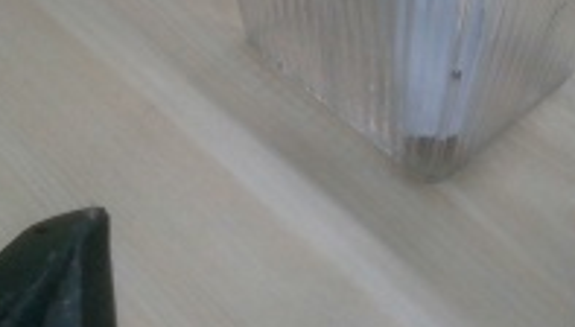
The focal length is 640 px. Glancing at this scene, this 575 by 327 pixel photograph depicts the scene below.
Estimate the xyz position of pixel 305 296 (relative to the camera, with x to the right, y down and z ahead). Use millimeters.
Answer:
(5, 39, 186)

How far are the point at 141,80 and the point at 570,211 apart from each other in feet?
0.518

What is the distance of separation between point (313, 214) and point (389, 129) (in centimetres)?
3.6

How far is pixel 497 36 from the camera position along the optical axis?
0.518ft

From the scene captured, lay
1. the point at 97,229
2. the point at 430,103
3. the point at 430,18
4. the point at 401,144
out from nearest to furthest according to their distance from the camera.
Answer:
1. the point at 97,229
2. the point at 430,18
3. the point at 430,103
4. the point at 401,144

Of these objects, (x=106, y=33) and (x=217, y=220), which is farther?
(x=106, y=33)

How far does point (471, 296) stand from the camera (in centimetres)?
18.3

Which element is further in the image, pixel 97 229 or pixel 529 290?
pixel 529 290

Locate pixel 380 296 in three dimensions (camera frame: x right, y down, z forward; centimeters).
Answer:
(2.8, 3.9, 18.5)

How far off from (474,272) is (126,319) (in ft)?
0.341

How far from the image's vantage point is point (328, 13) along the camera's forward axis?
188 mm

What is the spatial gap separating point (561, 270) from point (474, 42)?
3.10 inches

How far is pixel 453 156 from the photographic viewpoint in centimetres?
19.7

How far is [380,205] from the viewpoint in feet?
0.667

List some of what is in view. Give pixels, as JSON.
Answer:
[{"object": "clear ribbed plastic cup", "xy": [430, 10]}]

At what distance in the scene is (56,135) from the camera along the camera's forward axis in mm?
230

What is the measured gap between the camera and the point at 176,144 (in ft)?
0.732

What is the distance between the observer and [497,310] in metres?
0.180
